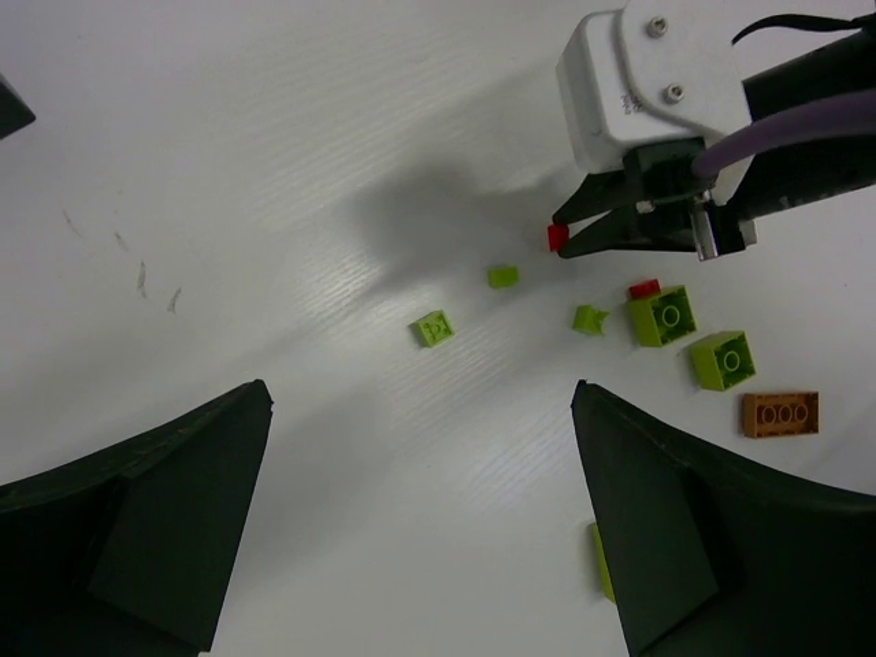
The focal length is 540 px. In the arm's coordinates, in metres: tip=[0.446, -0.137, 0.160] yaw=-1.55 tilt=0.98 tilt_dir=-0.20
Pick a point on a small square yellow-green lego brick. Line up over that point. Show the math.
Small square yellow-green lego brick: at (433, 329)
Where the gripper would land: (346, 382)
Error right in the picture: about 0.046 m
Error up in the picture: about 0.029 m
Picture right, in the arm's axes = (cos(yaw), sin(yaw)) = (cos(-1.55), sin(-1.55)) = (0.021, -1.000)
Picture up, in the arm's axes = (-sin(yaw), cos(yaw)) = (1.000, 0.021)
Move = error right * picture right + error up * picture up = 0.046 * (0.021, -1.000) + 0.029 * (1.000, 0.021) = (0.030, -0.045) m
New position = tip + move = (0.446, -0.137) + (0.030, -0.045) = (0.476, -0.182) m
Distance to move = sqrt(0.030^2 + (-0.045)^2) = 0.054 m
Lined up before moving (within 0.02 m)? 0.054 >= 0.02, so no
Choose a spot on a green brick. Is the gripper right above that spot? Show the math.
Green brick: at (722, 355)
Where the gripper would land: (346, 382)
Error right in the picture: about 0.247 m
Error up in the picture: about 0.013 m
Picture right, in the arm's axes = (cos(yaw), sin(yaw)) = (cos(-1.55), sin(-1.55)) = (0.021, -1.000)
Picture up, in the arm's axes = (-sin(yaw), cos(yaw)) = (1.000, 0.021)
Move = error right * picture right + error up * picture up = 0.247 * (0.021, -1.000) + 0.013 * (1.000, 0.021) = (0.018, -0.247) m
New position = tip + move = (0.446, -0.137) + (0.018, -0.247) = (0.464, -0.384) m
Distance to move = sqrt(0.018^2 + (-0.247)^2) = 0.248 m
Lined up (within 0.02 m)? 0.248 >= 0.02, so no
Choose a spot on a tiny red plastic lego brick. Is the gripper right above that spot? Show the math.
Tiny red plastic lego brick: at (649, 288)
Where the gripper would land: (346, 382)
Error right in the picture: about 0.196 m
Error up in the picture: about 0.058 m
Picture right, in the arm's axes = (cos(yaw), sin(yaw)) = (cos(-1.55), sin(-1.55)) = (0.021, -1.000)
Picture up, in the arm's axes = (-sin(yaw), cos(yaw)) = (1.000, 0.021)
Move = error right * picture right + error up * picture up = 0.196 * (0.021, -1.000) + 0.058 * (1.000, 0.021) = (0.062, -0.195) m
New position = tip + move = (0.446, -0.137) + (0.062, -0.195) = (0.508, -0.332) m
Distance to move = sqrt(0.062^2 + (-0.195)^2) = 0.205 m
Lined up (within 0.02 m)? 0.205 >= 0.02, so no
